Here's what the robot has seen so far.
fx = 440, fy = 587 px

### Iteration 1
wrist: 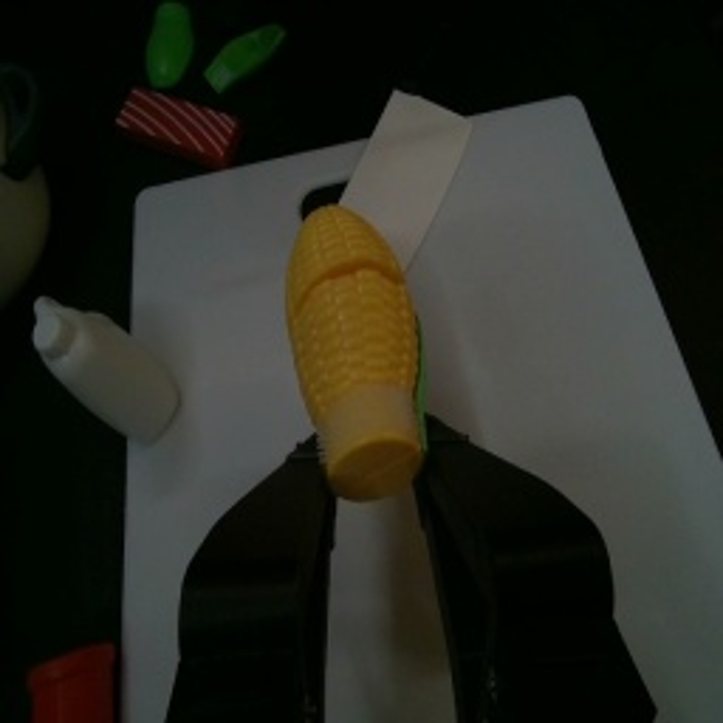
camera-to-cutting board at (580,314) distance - 222 mm
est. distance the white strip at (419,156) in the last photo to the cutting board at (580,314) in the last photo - 111 mm

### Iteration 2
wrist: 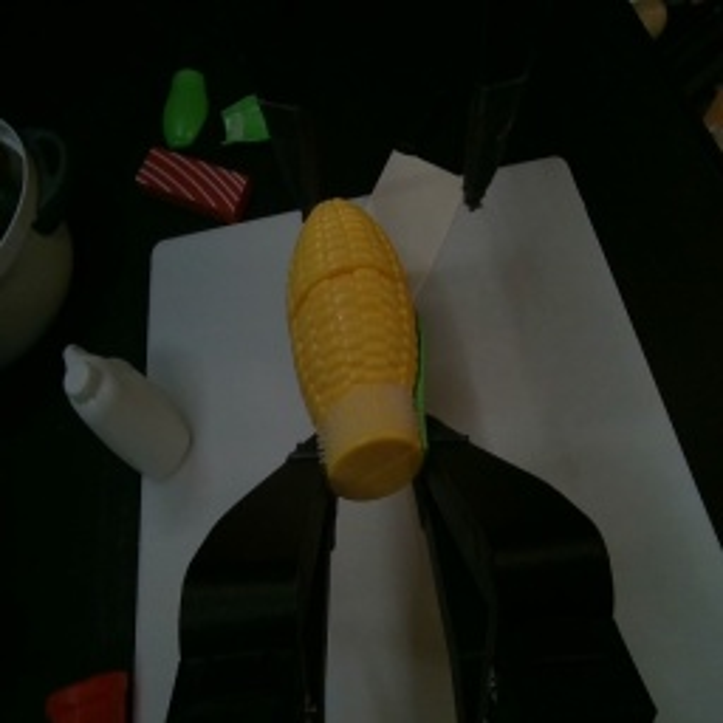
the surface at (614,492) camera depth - 213 mm
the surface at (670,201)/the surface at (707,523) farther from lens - The surface at (670,201)
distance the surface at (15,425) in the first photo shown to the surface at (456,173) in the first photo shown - 257 mm

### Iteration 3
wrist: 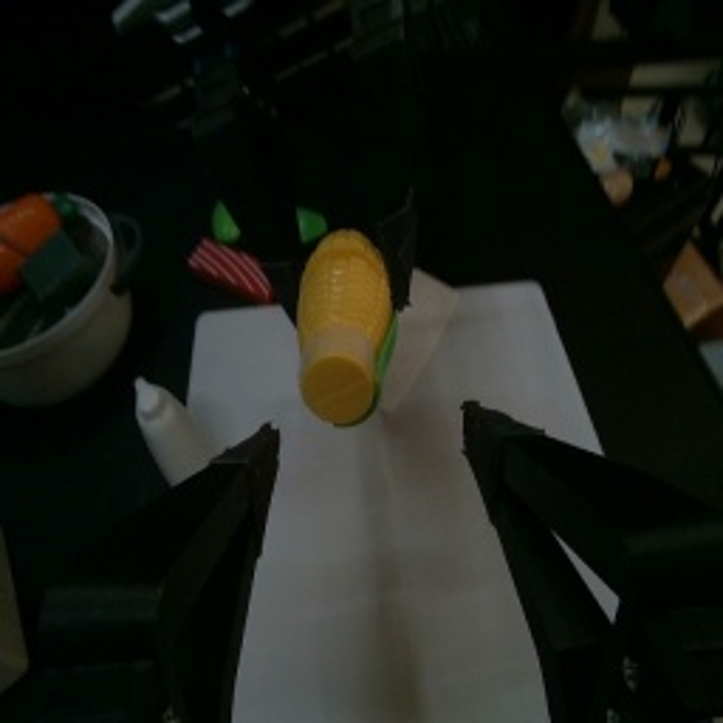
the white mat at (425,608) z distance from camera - 243 mm
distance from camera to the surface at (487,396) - 306 mm
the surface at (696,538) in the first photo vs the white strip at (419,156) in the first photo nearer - The surface at (696,538) in the first photo
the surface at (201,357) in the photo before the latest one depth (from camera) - 254 mm
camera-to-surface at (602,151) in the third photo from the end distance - 255 mm
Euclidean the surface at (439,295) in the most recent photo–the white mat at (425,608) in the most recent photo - 179 mm
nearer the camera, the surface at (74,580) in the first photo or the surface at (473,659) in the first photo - The surface at (473,659) in the first photo
